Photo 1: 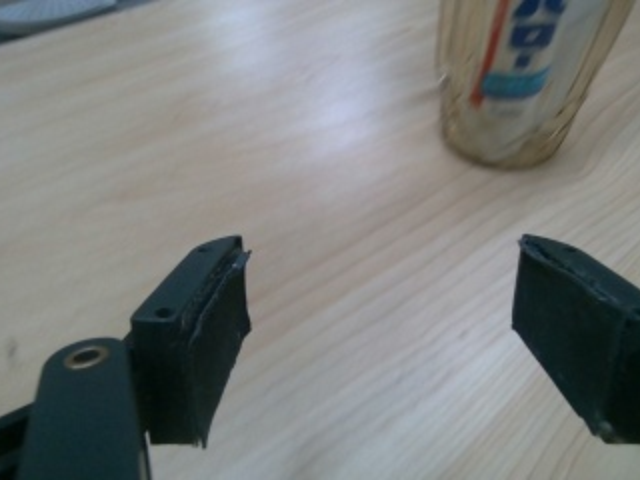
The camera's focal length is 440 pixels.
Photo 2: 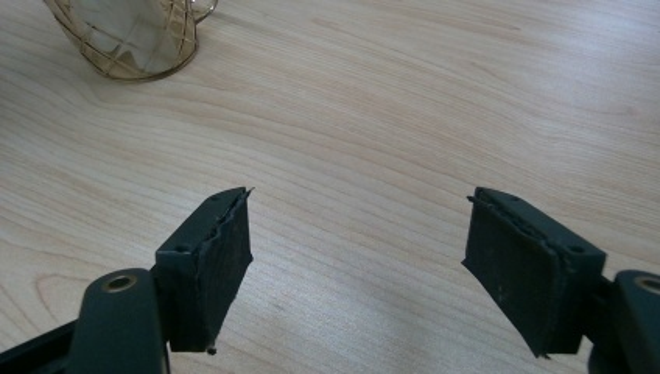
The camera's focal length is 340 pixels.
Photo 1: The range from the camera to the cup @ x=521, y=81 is 20.3 cm.
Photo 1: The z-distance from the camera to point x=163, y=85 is 32.0 cm.
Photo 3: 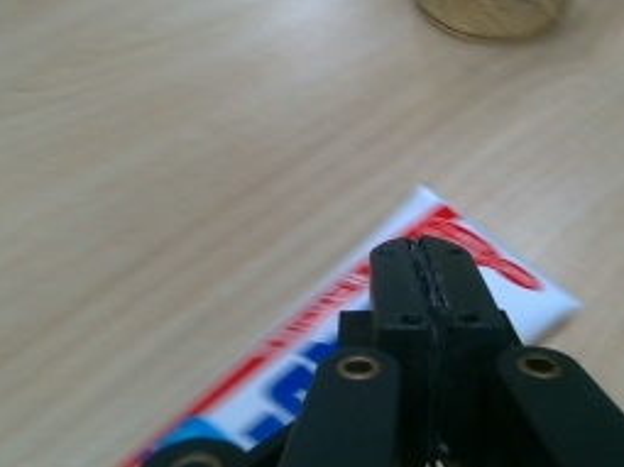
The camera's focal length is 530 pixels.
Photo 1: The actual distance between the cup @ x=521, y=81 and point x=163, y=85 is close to 24.4 cm.
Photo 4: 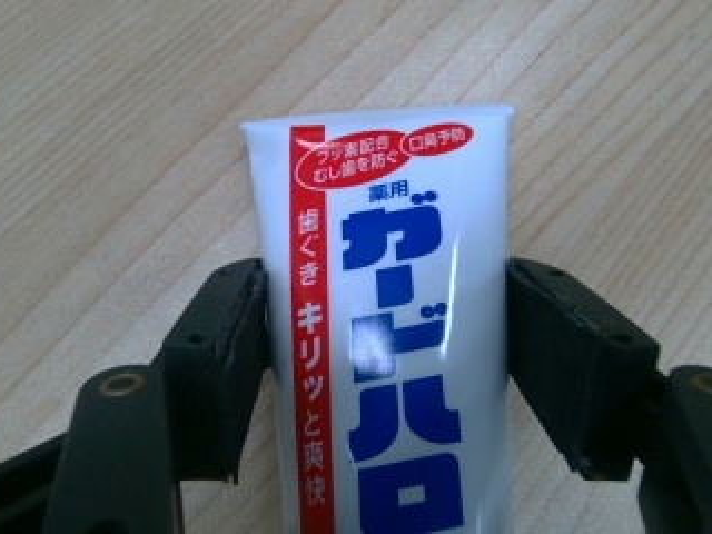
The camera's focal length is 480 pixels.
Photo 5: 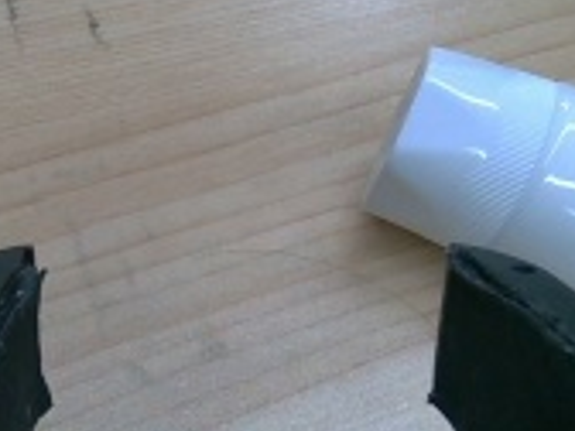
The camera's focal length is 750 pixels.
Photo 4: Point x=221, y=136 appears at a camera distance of 11.9 cm.
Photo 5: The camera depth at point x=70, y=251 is 16.2 cm.
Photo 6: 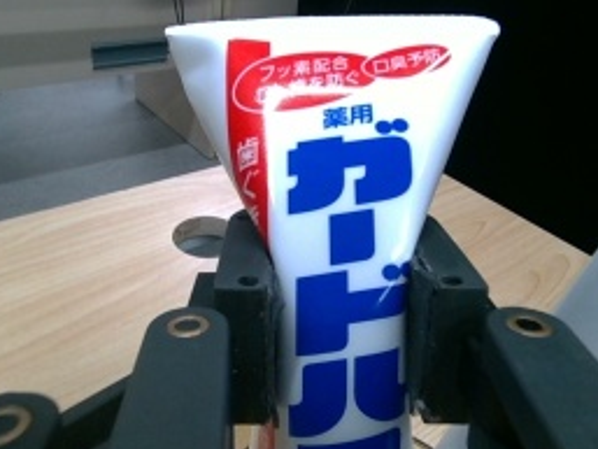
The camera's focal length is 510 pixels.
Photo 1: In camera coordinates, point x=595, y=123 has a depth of 26.4 cm.
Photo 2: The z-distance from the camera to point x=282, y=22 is 24.5 cm.
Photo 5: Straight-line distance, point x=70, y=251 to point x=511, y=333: 10.5 cm.
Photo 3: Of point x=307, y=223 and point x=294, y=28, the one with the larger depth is point x=294, y=28.
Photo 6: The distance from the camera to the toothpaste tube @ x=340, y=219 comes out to 8.3 cm.
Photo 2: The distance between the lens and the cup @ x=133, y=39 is 18.5 cm.
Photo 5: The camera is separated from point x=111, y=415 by 14.2 cm.
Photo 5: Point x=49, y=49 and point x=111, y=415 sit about 10.5 cm from each other.
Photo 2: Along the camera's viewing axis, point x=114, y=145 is 17.9 cm out.
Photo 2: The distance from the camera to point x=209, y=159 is 17.5 cm.
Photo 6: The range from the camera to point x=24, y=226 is 34.2 cm.
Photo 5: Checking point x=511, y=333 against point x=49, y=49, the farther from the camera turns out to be point x=49, y=49.
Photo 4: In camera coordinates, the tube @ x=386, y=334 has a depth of 8.2 cm.
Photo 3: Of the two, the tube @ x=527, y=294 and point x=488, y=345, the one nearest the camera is point x=488, y=345.
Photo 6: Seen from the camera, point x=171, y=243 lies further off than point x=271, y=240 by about 26.7 cm.
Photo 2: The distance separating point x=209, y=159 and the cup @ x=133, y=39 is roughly 8.2 cm.
